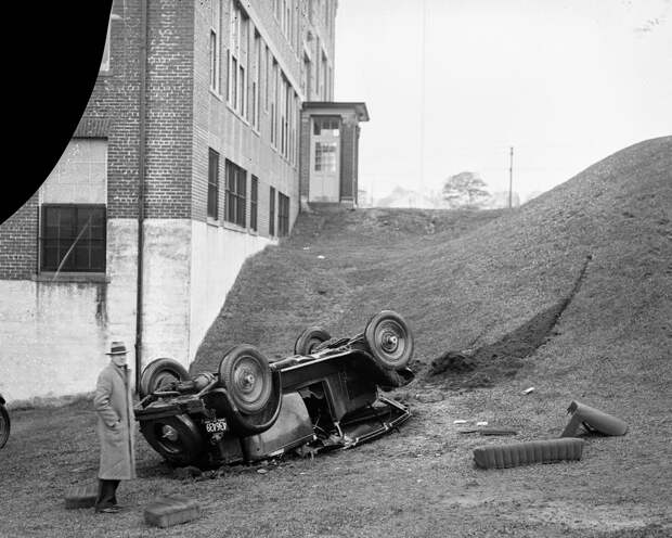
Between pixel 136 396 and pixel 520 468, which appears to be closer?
pixel 520 468

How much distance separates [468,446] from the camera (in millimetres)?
11469

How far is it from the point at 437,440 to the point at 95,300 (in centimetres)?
877

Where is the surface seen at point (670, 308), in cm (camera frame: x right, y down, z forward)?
(671, 79, 1659)

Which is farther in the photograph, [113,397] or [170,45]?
[170,45]

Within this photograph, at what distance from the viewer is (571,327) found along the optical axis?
1723 cm

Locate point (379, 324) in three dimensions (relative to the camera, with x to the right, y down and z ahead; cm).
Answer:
(68, 86, 1278)

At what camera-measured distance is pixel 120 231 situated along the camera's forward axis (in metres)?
17.6

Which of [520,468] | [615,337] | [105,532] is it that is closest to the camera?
[105,532]

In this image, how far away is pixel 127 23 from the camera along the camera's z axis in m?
17.6

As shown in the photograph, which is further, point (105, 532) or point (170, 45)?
point (170, 45)

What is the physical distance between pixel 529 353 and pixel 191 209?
7.62 m

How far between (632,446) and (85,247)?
12120 millimetres

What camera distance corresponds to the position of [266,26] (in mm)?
26641

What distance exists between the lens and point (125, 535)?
8016mm

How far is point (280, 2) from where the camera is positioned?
29.8 metres

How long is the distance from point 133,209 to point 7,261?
2983 millimetres

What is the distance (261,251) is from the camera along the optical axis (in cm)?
2720

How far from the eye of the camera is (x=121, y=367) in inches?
372

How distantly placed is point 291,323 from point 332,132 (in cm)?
1835

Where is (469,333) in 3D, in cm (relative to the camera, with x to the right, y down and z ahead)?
(301, 145, 1862)

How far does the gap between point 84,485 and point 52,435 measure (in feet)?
13.7

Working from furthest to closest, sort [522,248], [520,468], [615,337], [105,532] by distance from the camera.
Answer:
[522,248], [615,337], [520,468], [105,532]
